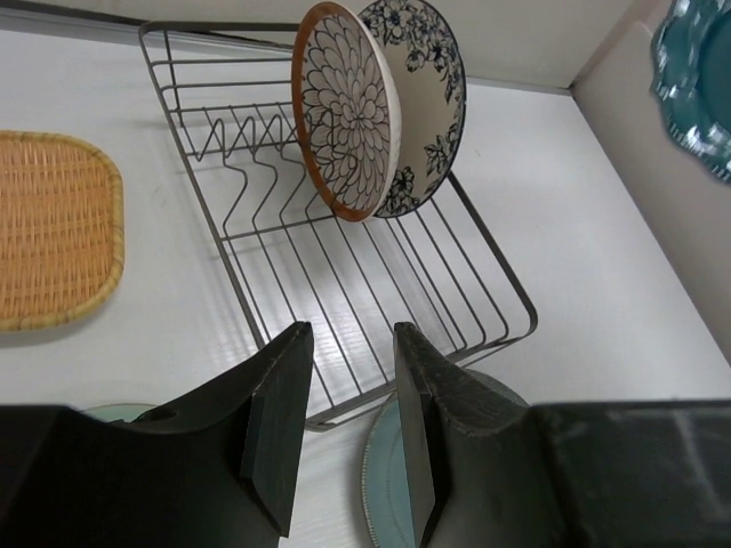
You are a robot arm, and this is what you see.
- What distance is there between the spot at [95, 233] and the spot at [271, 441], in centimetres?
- Roughly 38.5 centimetres.
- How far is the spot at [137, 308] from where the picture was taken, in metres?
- That's 0.396 metres.
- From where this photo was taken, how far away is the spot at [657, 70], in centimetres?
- The spot at [657, 70] sits about 31.1 centimetres away.
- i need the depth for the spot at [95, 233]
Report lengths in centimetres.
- 39.4 centimetres.
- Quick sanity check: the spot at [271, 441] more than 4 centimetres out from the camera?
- yes
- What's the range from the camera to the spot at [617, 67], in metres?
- It's about 0.822 metres away.
